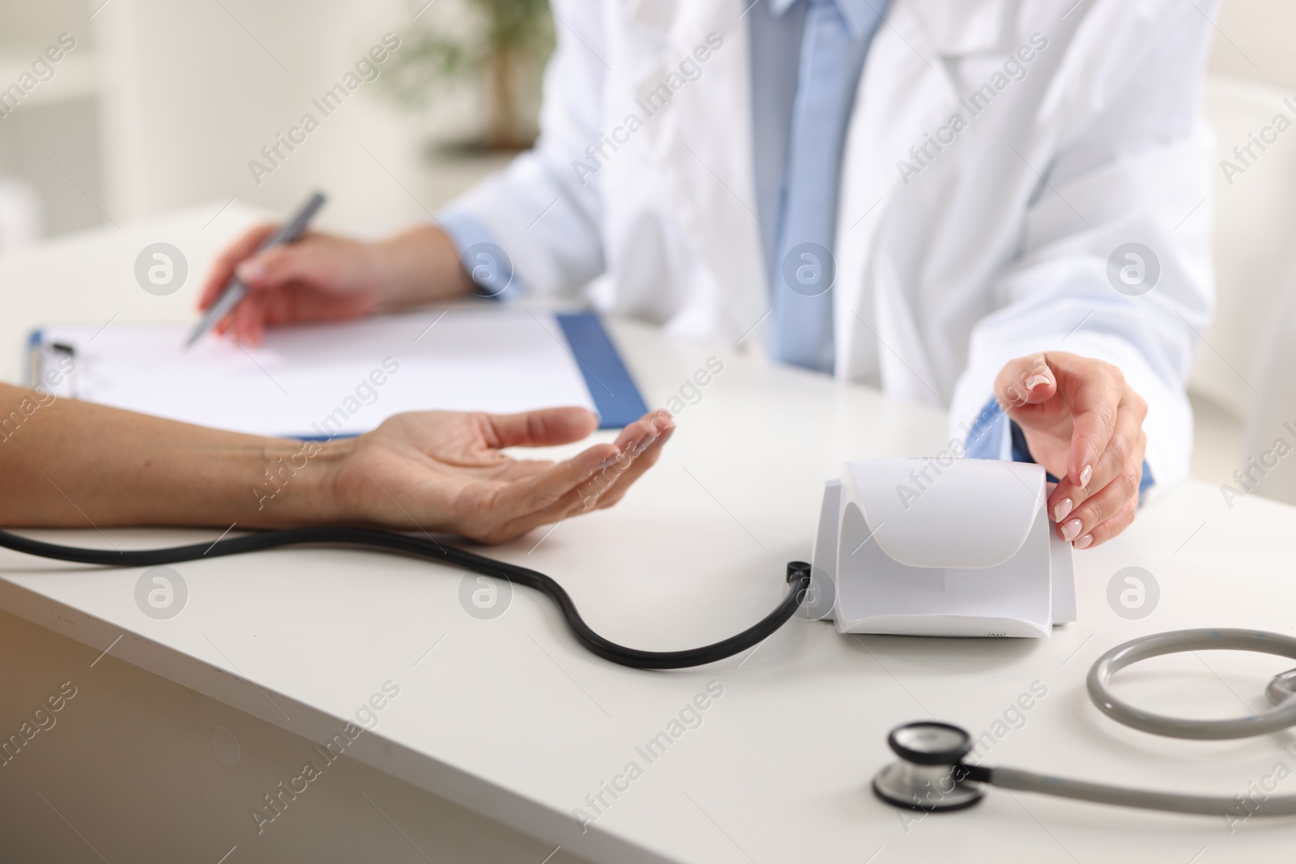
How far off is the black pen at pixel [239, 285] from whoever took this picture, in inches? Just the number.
40.7
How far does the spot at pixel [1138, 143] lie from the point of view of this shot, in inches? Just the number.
37.6
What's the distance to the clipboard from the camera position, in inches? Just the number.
38.5
